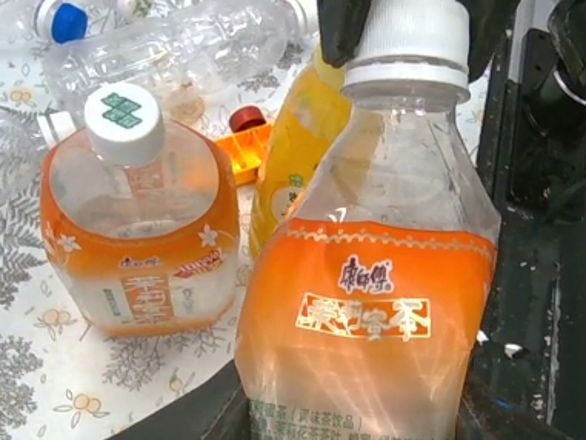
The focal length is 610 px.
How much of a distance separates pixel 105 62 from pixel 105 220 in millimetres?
200

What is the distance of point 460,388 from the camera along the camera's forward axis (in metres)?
0.099

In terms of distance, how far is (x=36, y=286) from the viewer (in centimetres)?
42.0

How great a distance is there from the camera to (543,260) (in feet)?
1.583

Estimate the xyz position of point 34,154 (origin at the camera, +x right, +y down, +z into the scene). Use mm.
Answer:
(-175, -43, 436)

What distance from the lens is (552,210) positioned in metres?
0.495

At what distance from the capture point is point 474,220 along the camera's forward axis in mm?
116

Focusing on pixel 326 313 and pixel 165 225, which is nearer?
pixel 326 313

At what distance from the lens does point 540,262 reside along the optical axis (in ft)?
1.579

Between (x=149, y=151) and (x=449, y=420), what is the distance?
19.2cm

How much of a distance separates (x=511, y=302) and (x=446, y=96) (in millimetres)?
364

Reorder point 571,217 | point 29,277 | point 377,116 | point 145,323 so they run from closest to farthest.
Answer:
1. point 377,116
2. point 145,323
3. point 29,277
4. point 571,217

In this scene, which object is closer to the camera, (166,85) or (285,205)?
(285,205)

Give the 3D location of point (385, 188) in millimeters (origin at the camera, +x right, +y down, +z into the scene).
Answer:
(18, -6, 120)

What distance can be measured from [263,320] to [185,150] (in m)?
0.197

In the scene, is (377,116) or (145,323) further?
(145,323)

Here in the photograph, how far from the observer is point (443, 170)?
0.124 m

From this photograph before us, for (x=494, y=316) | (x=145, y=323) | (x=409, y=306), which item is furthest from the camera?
(x=494, y=316)

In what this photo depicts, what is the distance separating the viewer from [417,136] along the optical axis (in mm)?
131

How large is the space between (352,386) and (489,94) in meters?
0.506

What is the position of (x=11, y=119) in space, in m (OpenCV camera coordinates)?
(-0.188, -0.066, 0.433)

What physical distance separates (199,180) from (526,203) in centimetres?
31.8

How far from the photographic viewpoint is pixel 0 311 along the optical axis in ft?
1.344
